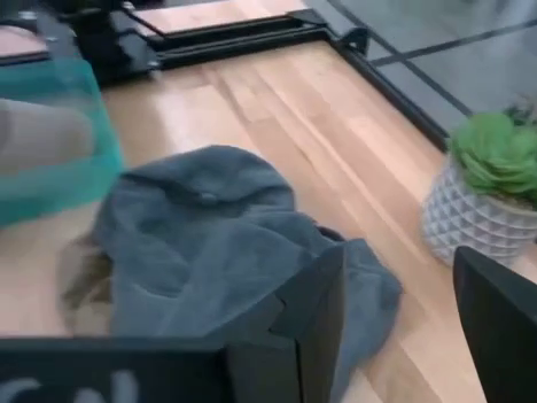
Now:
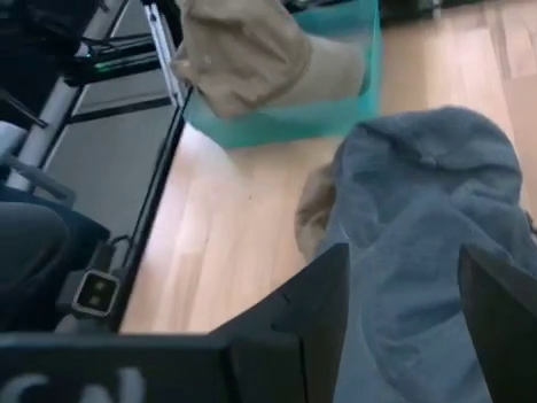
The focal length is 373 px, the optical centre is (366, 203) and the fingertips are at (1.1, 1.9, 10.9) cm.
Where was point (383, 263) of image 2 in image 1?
[210, 292]
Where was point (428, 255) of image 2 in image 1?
[246, 272]
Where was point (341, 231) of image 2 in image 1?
[138, 291]
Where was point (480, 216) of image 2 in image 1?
[277, 226]
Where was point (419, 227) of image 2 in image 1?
[230, 250]
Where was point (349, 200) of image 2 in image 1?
[140, 251]
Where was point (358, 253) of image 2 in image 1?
[171, 301]
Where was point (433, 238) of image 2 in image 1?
[247, 254]
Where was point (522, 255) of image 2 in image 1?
[317, 247]
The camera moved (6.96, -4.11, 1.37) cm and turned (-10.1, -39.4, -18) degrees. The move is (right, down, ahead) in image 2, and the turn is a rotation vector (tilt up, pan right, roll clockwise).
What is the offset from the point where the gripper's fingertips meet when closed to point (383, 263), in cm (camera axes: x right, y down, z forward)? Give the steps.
Same point in image 1: (210, 292)
Lens distortion: small
Corrected for the turn = (210, 292) rotated by (10.1, 39.4, 18) degrees = (466, 212)
Parallax in x = 466 - 383 = 83 px
Pixels from centre = 466 - 366 = 100 px
Depth = (focal length * move right - pixels from centre * move ahead) / parallax = (373 * 6.96 - 100 * 1.37) / 83 = (2596.08 - 137) / 83 = 2459.08 / 83 = 29.6 cm
Right of the camera = (x - centre x) * depth / focal length = (383 - 366) * 29.6 / 373 = 1.3 cm
Down from the camera = (y - centre y) * depth / focal length = (263 - 203) * 29.6 / 373 = 4.8 cm
From the fingertips = (right, down, depth) - fingertips = (1.3, 4.8, 29.6) - (1.1, 1.9, 10.9) = (0.2, 2.9, 18.7) cm
Between the fingers? no
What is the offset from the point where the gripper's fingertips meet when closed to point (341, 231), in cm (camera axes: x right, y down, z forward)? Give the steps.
Same point in image 1: (138, 291)
Lens distortion: small
Corrected for the turn = (138, 291) rotated by (10.1, 39.4, 18) degrees = (413, 189)
Parallax in x = 413 - 341 = 72 px
Pixels from centre = 413 - 366 = 47 px
Depth = (focal length * move right - pixels from centre * move ahead) / parallax = (373 * 6.96 - 47 * 1.37) / 72 = (2596.08 - 64.39) / 72 = 2531.69 / 72 = 35.2 cm
Right of the camera = (x - centre x) * depth / focal length = (341 - 366) * 35.2 / 373 = -2.4 cm
Down from the camera = (y - centre y) * depth / focal length = (231 - 203) * 35.2 / 373 = 2.6 cm
From the fingertips = (right, down, depth) - fingertips = (-2.4, 2.6, 35.2) - (1.1, 1.9, 10.9) = (-3.5, 0.7, 24.3) cm
Between the fingers? no
